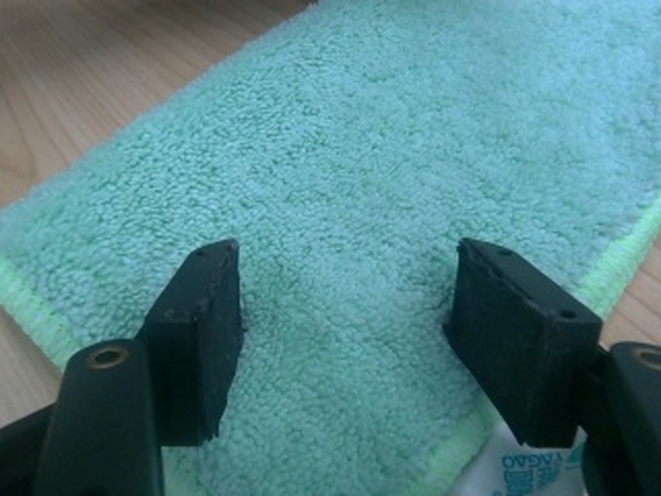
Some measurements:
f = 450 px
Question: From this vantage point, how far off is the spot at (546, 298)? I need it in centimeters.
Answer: 7.2 cm.

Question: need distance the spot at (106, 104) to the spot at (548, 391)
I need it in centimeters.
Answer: 15.4 cm.

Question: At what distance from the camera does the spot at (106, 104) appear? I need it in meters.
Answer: 0.150 m.

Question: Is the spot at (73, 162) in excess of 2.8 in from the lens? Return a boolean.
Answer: True

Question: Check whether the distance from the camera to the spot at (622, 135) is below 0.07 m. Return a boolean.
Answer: False

